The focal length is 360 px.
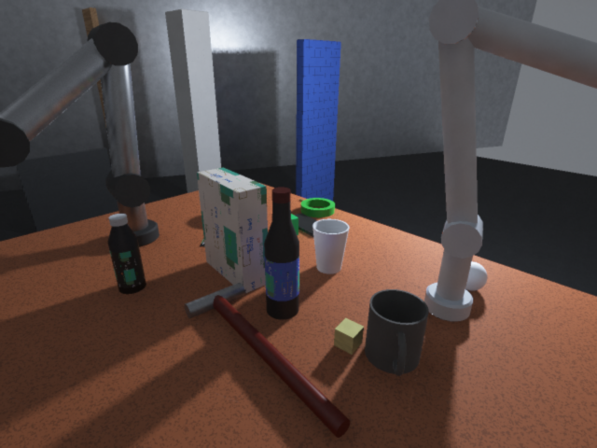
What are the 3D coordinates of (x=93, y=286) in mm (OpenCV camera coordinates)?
(-414, 125, 727)

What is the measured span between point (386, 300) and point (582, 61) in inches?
16.02

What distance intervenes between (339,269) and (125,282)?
16.94 inches

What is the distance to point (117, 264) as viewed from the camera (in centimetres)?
67.6

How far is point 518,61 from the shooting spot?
1.596 feet

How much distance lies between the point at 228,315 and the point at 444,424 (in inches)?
14.07

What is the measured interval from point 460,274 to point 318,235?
27.4cm

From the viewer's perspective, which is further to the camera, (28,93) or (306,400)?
(28,93)

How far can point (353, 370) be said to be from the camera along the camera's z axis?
0.534 meters

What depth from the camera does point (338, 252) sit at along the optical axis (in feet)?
2.465

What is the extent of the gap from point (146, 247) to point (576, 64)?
2.871ft

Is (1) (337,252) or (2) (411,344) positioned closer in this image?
(2) (411,344)

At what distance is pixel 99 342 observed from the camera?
0.583 m

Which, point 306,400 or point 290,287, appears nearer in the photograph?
point 306,400

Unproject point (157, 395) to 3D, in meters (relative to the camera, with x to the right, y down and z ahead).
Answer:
(-0.193, 0.234, 0.491)

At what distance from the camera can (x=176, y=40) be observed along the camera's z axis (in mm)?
2468

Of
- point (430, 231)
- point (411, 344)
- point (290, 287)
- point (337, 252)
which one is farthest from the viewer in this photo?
point (430, 231)

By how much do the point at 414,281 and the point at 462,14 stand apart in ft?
1.593

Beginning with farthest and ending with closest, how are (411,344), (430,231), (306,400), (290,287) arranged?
(430,231) → (290,287) → (411,344) → (306,400)

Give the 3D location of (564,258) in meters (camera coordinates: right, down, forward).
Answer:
(1.728, 0.221, 2.334)

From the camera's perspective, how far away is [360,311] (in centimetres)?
66.0

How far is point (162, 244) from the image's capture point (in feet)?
2.943

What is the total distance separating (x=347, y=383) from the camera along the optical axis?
1.680ft
